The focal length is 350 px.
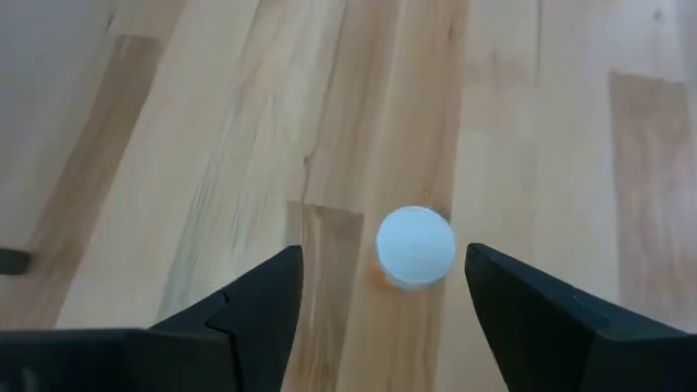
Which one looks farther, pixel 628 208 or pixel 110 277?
pixel 628 208

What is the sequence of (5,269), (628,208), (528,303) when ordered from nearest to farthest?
(528,303) < (5,269) < (628,208)

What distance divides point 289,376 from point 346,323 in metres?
0.037

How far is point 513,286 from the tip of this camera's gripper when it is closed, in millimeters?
40

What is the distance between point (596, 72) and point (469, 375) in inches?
7.96

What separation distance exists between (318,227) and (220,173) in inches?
2.46

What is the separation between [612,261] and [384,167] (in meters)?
0.134

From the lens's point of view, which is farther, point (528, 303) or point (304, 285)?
point (304, 285)

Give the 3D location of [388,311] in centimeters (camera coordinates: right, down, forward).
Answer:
(1.9, 5.8, 18.4)

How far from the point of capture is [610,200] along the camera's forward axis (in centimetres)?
19.9

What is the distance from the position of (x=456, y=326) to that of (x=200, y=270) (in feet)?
0.444

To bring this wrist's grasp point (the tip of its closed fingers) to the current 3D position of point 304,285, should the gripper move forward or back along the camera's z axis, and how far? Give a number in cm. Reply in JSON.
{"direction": "forward", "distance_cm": 7.3}

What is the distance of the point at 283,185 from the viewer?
0.196 meters

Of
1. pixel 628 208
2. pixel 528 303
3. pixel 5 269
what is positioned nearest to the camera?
pixel 528 303

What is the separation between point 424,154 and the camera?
0.205m

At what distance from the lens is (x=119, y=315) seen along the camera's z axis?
0.561ft

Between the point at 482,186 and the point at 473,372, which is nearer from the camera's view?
the point at 473,372

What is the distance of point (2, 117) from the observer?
0.656 ft

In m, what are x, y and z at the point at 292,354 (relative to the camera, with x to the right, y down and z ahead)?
(-0.030, 0.077, 0.174)

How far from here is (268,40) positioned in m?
0.224

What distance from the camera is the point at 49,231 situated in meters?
0.182

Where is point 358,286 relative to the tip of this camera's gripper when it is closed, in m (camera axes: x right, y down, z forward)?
(-0.006, 0.027, 0.076)

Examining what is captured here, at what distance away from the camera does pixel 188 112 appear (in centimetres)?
20.5

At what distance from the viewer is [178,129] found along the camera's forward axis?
0.202 meters

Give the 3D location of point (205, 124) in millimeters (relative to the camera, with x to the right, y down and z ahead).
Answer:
(-85, -44, 204)

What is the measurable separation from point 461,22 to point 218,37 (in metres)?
0.155

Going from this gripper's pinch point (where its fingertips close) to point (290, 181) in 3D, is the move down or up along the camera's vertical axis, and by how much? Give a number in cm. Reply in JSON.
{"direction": "up", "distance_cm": 2.9}
